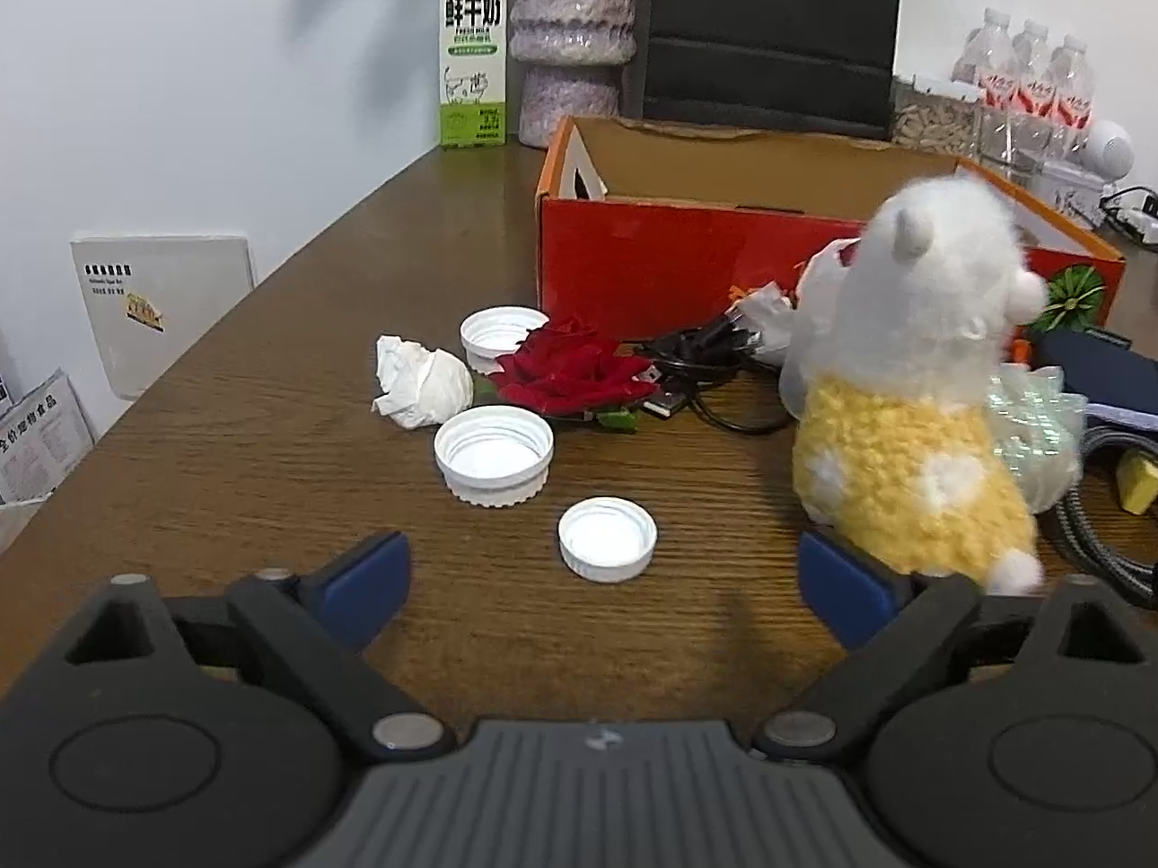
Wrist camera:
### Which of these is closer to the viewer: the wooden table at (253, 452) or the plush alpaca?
plush alpaca

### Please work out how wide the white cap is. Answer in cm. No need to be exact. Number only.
3

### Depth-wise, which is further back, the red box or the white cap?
red box

